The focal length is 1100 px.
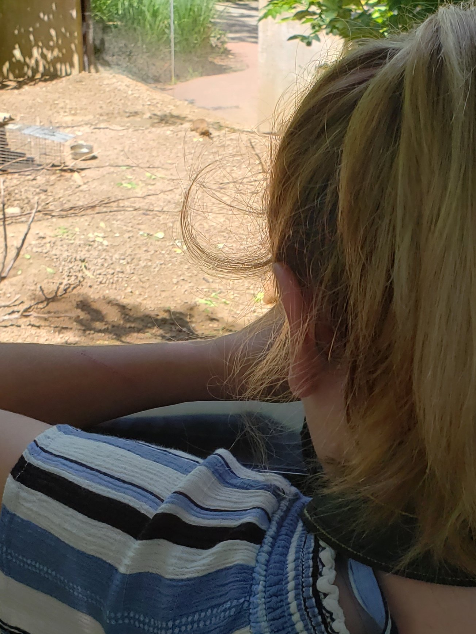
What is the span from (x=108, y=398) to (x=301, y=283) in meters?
0.26

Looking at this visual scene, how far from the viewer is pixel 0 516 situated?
679mm

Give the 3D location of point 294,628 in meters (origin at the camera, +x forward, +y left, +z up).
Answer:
(0.61, -0.03, -0.18)

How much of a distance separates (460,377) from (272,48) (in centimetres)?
920

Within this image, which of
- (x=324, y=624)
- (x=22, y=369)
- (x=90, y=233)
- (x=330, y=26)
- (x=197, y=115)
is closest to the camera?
(x=324, y=624)

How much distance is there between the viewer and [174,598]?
24.8 inches

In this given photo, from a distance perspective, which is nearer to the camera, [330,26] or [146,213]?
[330,26]

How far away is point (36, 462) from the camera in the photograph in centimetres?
68

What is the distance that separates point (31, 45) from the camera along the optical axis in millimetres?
11623

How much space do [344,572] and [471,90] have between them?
280 mm

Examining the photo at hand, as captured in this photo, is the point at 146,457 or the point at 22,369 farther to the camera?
the point at 22,369

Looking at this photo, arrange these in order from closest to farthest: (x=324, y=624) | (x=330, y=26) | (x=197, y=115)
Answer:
(x=324, y=624) < (x=330, y=26) < (x=197, y=115)

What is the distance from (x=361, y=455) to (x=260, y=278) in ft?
0.87

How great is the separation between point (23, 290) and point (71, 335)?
827 mm

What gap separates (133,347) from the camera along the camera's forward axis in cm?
91

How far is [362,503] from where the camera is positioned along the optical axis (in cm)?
64

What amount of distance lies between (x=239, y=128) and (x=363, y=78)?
29.7ft

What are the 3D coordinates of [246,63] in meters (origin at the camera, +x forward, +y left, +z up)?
(10.50, -0.09, 2.32)

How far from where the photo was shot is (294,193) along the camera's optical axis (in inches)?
27.3

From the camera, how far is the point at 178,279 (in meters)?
6.42

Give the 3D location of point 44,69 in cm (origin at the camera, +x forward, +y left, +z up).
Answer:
(1159, 193, 246)

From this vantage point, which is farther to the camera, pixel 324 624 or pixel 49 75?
pixel 49 75

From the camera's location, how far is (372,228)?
62 centimetres
